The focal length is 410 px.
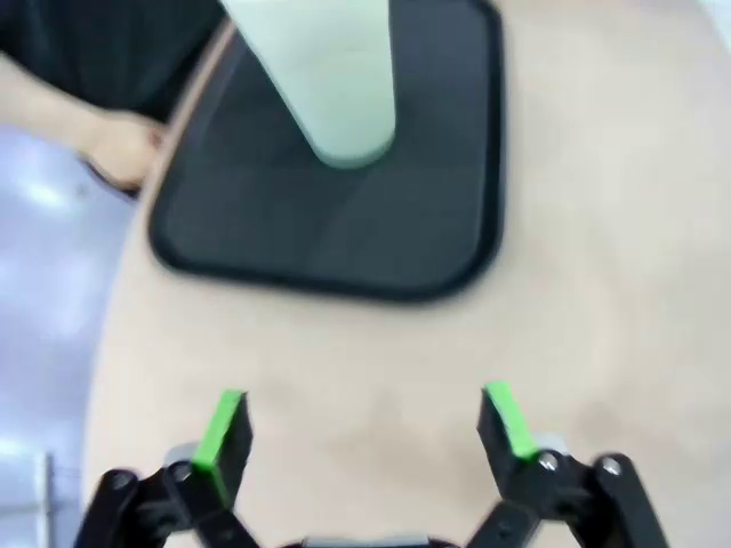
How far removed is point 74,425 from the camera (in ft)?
3.882

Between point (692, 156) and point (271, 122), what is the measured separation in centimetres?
35.2

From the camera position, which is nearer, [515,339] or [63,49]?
[515,339]

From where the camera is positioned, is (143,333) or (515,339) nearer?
(515,339)

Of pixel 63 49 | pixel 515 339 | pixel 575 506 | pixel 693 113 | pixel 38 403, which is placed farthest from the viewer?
pixel 38 403

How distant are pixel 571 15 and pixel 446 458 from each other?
0.416 meters

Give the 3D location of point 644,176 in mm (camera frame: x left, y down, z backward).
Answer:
(-209, -78, -254)

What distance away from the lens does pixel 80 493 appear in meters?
1.103

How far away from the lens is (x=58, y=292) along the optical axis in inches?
53.09

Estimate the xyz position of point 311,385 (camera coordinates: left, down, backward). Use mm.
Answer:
(33, 65, -249)

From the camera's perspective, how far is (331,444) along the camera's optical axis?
0.237 meters

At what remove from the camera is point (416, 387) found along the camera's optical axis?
23.9 centimetres

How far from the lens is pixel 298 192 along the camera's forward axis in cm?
29.0

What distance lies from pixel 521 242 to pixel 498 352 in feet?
0.239

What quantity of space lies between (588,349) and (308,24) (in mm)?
240

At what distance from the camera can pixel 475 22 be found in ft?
1.065

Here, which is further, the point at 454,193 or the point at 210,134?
the point at 210,134

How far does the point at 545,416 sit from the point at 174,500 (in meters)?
0.207

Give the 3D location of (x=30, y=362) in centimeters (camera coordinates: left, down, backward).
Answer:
(138.8, 34.0, -129.0)

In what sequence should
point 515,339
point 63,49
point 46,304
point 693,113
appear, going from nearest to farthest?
1. point 515,339
2. point 693,113
3. point 63,49
4. point 46,304

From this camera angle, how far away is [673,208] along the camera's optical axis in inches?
9.53

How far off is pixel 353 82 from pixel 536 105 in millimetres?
158

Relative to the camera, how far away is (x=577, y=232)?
0.250 m
